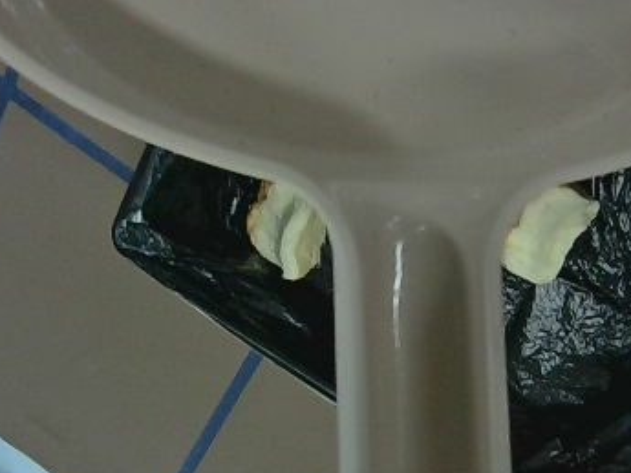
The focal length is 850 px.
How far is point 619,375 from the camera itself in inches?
18.36

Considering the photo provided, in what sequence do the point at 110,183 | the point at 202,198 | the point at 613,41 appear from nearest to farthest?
the point at 613,41, the point at 202,198, the point at 110,183

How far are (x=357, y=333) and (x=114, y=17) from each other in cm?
10.2

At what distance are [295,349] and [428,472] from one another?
0.328 metres

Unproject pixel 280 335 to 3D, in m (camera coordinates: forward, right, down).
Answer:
(0.470, -0.019, 0.055)

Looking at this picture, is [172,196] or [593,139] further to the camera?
[172,196]

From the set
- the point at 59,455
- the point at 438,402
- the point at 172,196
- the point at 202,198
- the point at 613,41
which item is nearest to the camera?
the point at 438,402

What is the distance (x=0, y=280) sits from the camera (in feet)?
2.043

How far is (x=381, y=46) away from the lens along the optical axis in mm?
213

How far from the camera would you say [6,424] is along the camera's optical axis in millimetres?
649

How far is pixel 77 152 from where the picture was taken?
1.911 feet

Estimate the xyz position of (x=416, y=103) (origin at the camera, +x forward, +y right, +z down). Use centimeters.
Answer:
(21.0, 2.5, -3.3)

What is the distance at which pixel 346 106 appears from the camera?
0.686 ft

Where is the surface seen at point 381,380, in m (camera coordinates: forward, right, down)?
(0.144, 0.011, 0.025)

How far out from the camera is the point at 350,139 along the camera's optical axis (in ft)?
0.672

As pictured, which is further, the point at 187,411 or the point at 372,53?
the point at 187,411

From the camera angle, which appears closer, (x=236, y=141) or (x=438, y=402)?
(x=438, y=402)

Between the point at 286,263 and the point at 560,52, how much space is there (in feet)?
1.049

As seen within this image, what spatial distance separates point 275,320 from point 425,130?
0.286 meters

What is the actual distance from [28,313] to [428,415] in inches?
20.95

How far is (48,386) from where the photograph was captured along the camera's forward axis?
62.9 centimetres

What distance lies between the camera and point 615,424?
0.434 m

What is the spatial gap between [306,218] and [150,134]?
33.8 cm
